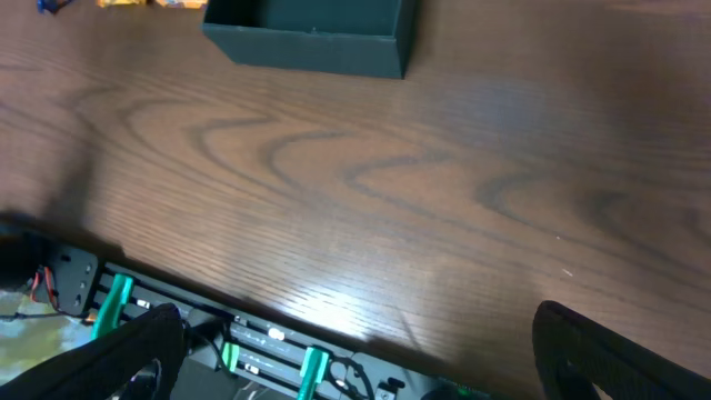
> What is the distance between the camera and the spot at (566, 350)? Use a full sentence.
Looking through the camera, the spot at (566, 350) is about 7.7 cm away.
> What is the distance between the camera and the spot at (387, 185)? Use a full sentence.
Looking through the camera, the spot at (387, 185) is about 37.2 cm away.
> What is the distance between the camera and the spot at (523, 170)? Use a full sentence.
Looking through the camera, the spot at (523, 170) is about 34.7 cm away.
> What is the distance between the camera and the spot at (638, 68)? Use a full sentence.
Looking through the camera, the spot at (638, 68) is about 33.9 cm away.
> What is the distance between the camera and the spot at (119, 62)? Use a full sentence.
Looking through the camera, the spot at (119, 62) is about 46.8 cm away.
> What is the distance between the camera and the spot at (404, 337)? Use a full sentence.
Looking through the camera, the spot at (404, 337) is about 34.7 cm away.
